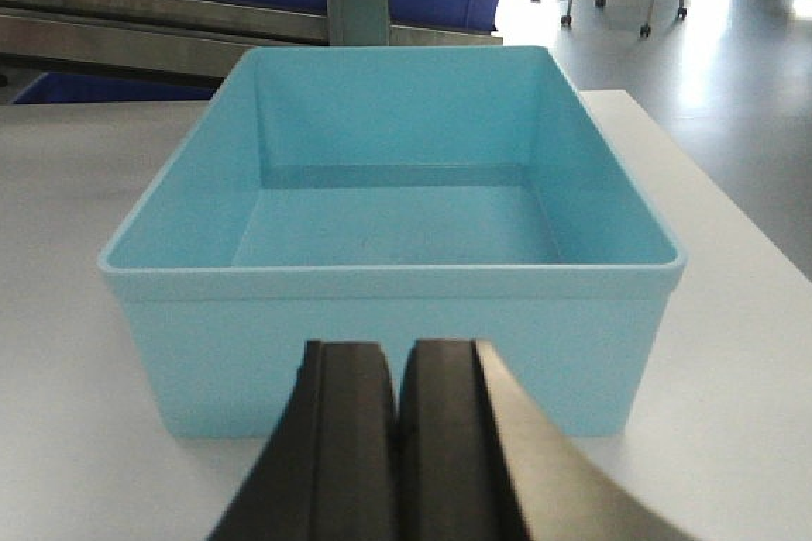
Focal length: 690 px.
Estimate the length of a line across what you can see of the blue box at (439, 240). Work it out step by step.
True span: about 24.2 cm
Opposite edges: (109, 242), (673, 240)
Span in pixels = sqrt((673 - 109)^2 + (242 - 240)^2) = 564 px
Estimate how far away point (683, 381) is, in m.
0.372
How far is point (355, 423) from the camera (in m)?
0.088
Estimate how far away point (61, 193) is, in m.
0.560
